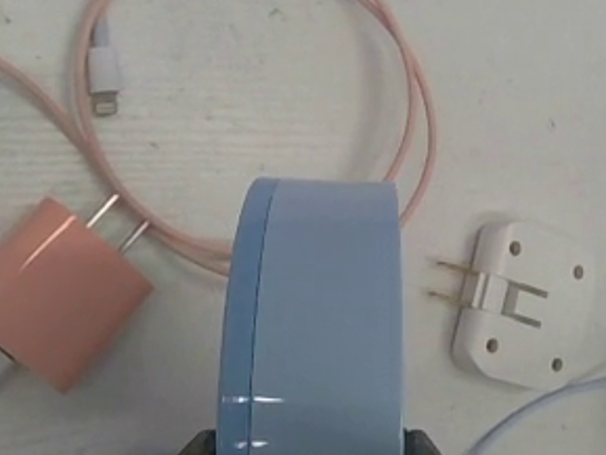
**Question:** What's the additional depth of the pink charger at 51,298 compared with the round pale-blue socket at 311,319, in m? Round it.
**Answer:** 0.12 m more distance.

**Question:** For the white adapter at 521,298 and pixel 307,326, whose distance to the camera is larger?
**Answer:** My answer is the white adapter at 521,298.

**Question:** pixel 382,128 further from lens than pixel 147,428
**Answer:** Yep

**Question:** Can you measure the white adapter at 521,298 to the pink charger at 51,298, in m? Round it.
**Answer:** Roughly 0.18 m.

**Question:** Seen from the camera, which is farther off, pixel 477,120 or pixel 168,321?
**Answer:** Pixel 477,120 is the farther one.

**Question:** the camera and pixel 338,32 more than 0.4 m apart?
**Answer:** Nope

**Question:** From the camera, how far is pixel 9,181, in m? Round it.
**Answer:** 0.26 m, roughly.

